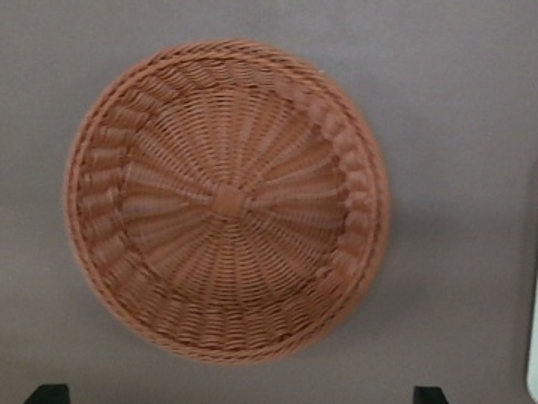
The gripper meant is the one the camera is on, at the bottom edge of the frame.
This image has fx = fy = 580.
* **L/R of the basket at pixel [227, 184] w.r.t. gripper:** left
* **the basket at pixel [227, 184] offset from the fingertips along pointing direction (cm):** 39
